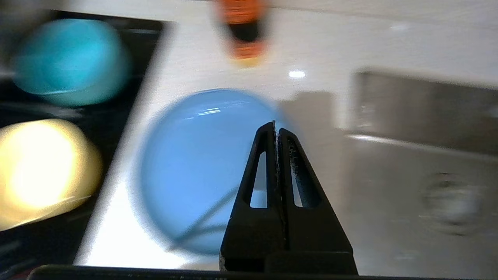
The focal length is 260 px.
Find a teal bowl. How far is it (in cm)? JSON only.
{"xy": [69, 60], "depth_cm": 37.1}
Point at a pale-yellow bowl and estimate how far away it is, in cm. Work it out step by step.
Location: (39, 171)
Edges: (51, 119), (51, 217)
Span in the image = 217 - 119 = 98 px
Real span ~ 12.3 cm
Depth = focal length * real span / span in the image = 260 * 12.3 / 98 = 32.6 cm
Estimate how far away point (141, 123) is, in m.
0.348
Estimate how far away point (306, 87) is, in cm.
35.0
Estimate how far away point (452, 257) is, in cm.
26.9
